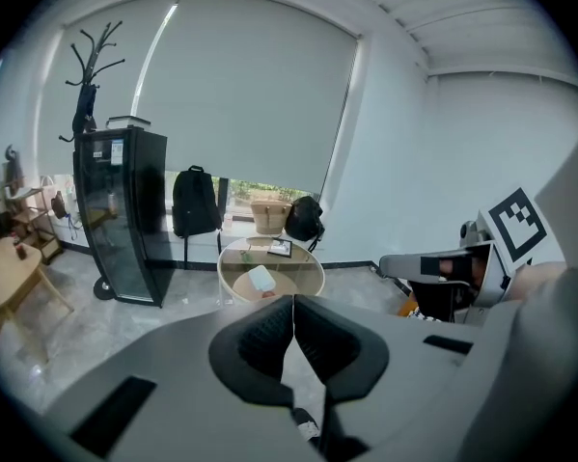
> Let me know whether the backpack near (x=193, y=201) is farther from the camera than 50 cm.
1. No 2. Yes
2. Yes
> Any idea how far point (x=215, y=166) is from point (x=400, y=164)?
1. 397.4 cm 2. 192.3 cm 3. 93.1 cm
2. 192.3 cm
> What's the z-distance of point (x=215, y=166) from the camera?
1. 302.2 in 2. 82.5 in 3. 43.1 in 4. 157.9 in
3. 43.1 in
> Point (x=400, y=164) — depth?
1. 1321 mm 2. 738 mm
1. 1321 mm
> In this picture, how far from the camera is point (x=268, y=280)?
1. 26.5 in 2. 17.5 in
1. 26.5 in
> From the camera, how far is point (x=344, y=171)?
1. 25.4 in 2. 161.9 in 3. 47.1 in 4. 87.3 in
3. 47.1 in
